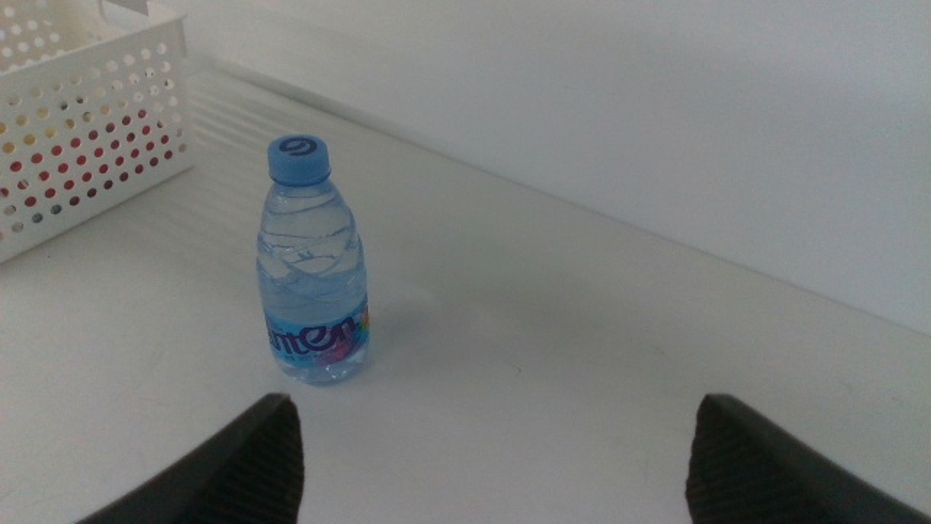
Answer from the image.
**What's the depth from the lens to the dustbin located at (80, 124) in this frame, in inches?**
Looks like 19.9 in.

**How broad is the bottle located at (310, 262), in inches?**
Roughly 2.4 in.

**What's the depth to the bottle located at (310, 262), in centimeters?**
About 37.6 cm from the camera.

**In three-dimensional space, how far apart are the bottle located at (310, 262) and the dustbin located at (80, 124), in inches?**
approx 10.4 in

